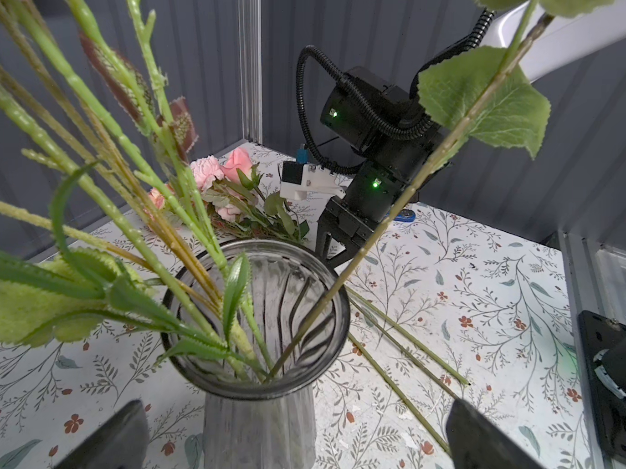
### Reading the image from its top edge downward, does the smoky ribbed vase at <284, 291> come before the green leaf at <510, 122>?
no

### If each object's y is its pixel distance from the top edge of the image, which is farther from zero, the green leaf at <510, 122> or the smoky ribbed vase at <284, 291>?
the smoky ribbed vase

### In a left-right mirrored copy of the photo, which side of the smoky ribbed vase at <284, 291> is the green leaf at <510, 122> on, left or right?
left

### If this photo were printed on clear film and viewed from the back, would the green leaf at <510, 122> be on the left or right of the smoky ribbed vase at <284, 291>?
left

